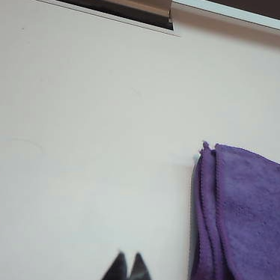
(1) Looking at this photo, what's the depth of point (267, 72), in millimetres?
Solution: ~489 millimetres
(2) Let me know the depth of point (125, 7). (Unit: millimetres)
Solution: ~549 millimetres
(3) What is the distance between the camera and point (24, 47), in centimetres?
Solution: ~39 centimetres
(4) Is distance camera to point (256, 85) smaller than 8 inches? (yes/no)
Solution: no
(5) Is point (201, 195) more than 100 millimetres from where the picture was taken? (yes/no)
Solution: yes
